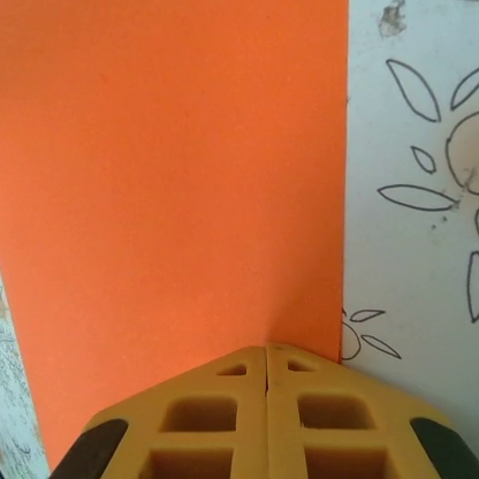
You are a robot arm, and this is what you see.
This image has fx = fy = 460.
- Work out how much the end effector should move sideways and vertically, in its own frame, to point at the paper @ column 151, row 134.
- left by 1.0 inches, up by 1.6 inches
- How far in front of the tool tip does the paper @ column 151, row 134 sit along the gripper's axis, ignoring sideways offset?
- 1.1 inches
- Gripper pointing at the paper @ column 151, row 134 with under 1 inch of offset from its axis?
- nope
